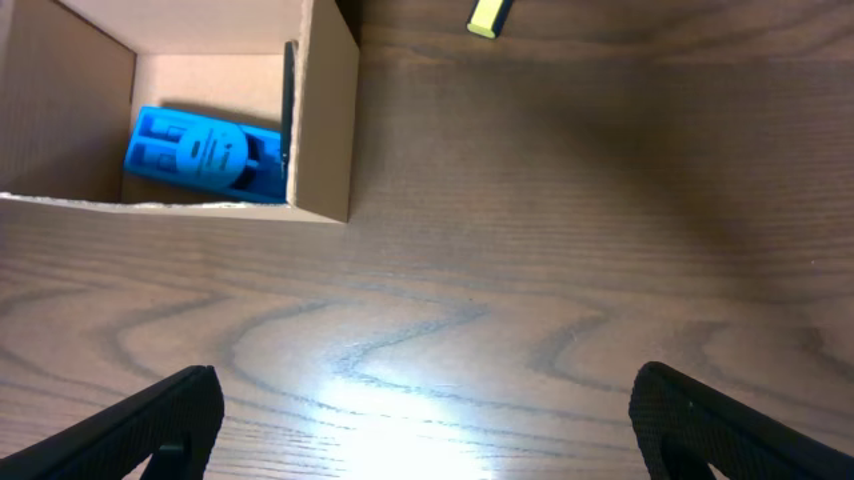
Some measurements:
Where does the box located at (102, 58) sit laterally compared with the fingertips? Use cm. Left by 23.9 centimetres
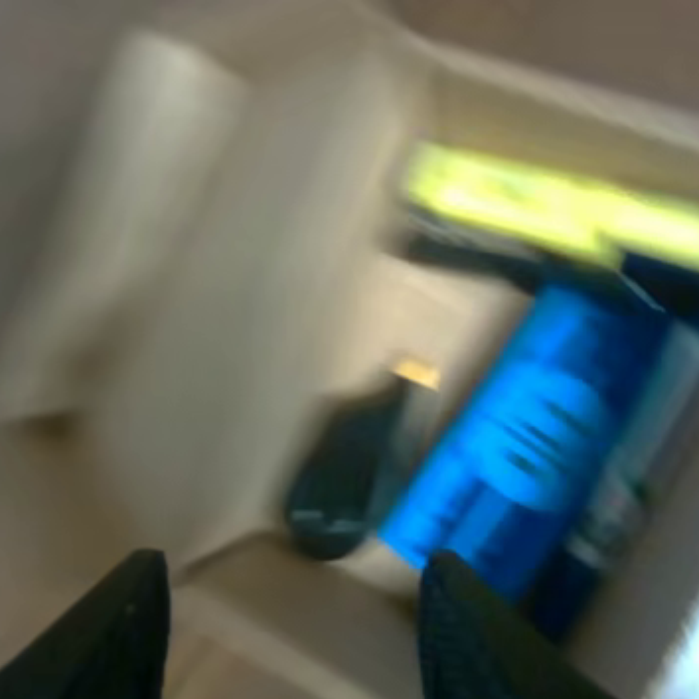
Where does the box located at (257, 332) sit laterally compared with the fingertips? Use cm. Left by 1.4 centimetres
